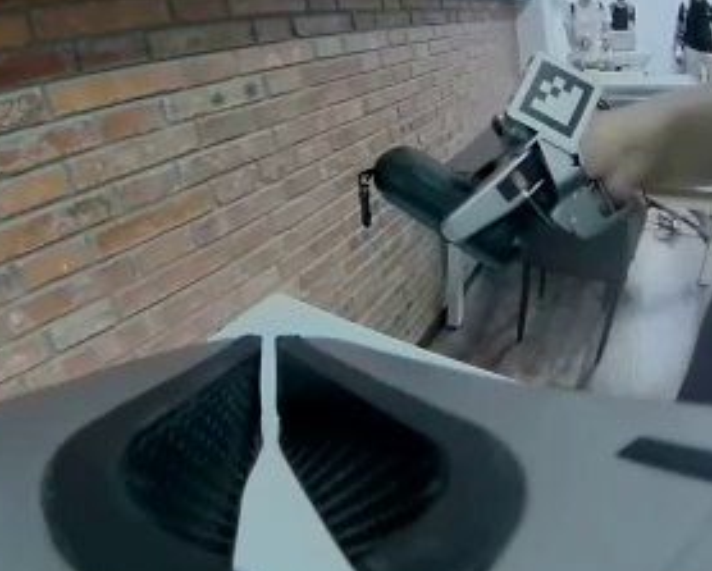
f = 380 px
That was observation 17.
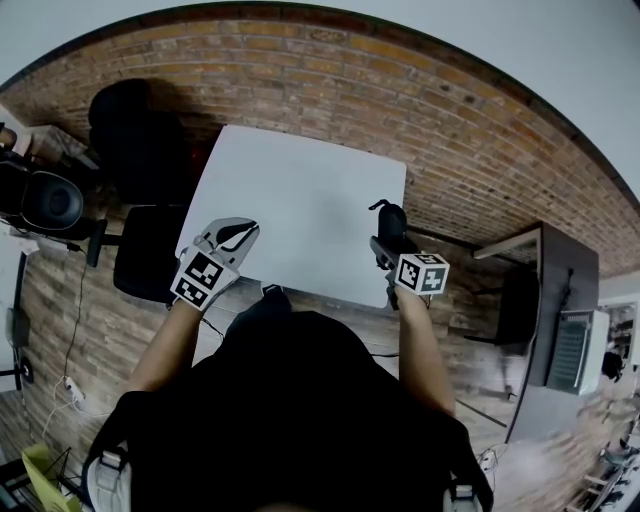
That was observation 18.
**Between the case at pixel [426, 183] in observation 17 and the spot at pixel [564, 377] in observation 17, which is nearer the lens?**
case at pixel [426, 183] in observation 17

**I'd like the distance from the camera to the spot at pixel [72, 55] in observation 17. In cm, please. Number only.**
38.5

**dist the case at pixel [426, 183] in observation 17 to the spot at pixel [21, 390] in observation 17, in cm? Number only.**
64.6

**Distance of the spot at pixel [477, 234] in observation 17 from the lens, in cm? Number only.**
36.4

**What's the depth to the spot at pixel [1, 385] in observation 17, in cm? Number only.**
45.7

